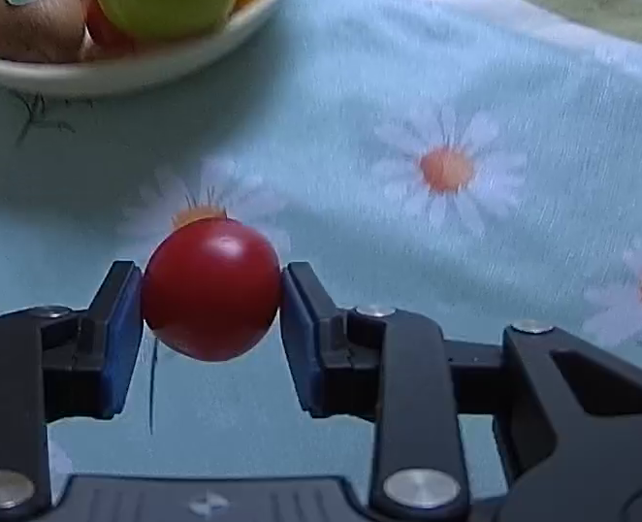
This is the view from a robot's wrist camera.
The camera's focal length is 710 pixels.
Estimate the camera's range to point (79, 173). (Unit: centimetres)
27.6 cm
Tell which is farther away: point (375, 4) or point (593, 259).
Point (375, 4)
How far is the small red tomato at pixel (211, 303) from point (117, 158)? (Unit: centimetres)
16.5 cm
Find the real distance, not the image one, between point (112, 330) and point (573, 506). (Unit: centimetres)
7.2 cm
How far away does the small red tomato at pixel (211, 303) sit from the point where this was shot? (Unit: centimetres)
13.5 cm
